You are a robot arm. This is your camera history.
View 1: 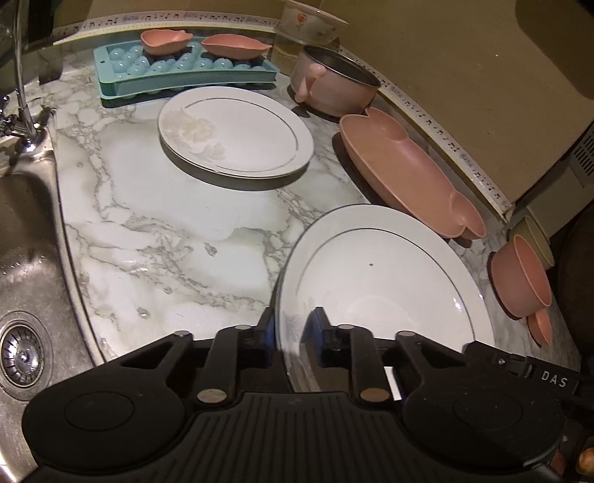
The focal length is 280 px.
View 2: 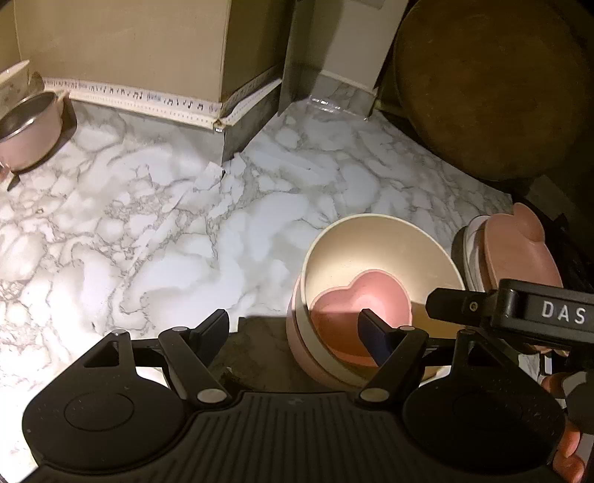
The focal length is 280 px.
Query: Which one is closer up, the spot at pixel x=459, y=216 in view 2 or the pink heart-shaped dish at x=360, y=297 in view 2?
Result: The pink heart-shaped dish at x=360, y=297 in view 2.
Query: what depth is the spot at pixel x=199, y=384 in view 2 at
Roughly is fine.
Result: About 6 centimetres.
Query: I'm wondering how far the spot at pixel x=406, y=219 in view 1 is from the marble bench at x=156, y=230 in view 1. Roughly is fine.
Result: About 20 centimetres.
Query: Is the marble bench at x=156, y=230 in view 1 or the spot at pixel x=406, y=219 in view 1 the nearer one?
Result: The marble bench at x=156, y=230 in view 1.
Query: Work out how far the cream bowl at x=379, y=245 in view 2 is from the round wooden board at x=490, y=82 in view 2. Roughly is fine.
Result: About 36 centimetres.
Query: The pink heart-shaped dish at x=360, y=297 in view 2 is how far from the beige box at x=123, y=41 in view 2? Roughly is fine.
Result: About 36 centimetres.
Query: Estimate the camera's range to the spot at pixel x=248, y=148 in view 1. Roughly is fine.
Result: About 25 centimetres.
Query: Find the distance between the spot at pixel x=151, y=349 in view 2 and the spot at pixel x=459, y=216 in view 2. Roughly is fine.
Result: About 41 centimetres.
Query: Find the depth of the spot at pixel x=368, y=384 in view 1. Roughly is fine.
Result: About 7 centimetres.
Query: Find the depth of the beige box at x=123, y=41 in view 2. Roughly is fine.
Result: About 20 centimetres.
